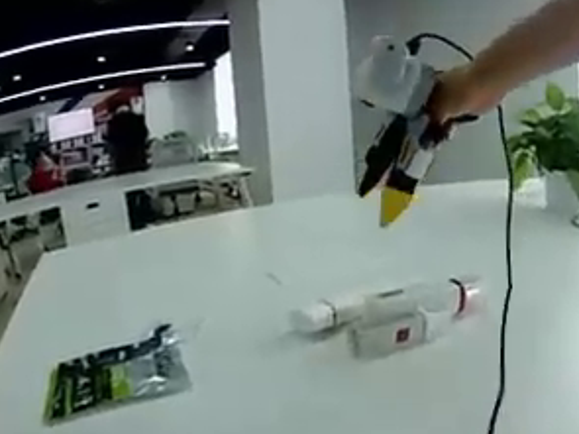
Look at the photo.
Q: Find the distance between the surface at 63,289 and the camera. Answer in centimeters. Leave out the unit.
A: 68.1
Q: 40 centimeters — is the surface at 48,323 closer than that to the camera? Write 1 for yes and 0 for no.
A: 0
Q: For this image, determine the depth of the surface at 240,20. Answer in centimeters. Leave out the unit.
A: 295.5
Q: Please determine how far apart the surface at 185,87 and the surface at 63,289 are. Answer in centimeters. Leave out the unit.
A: 564.1
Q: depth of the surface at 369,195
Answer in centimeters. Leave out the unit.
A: 130.7
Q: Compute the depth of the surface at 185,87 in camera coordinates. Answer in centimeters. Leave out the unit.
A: 581.2
